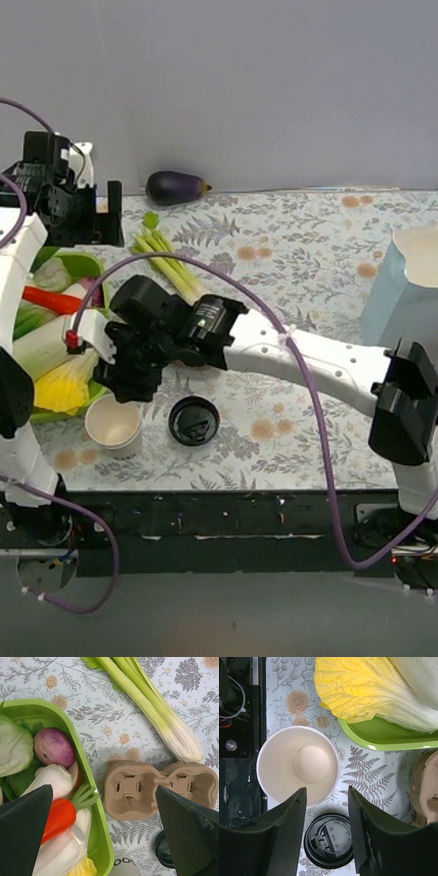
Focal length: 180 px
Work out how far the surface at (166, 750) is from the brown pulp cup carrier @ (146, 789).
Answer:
10.4cm.
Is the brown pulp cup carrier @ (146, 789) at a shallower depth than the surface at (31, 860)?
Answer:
No.
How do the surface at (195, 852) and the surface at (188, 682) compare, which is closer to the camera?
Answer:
The surface at (195, 852).
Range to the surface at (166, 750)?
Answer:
38.6cm.
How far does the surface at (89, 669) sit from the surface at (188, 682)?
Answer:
19.9cm.
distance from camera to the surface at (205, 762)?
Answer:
40.8cm.
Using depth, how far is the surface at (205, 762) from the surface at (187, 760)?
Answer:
8.8cm.
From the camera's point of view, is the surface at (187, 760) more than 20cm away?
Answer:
Yes.
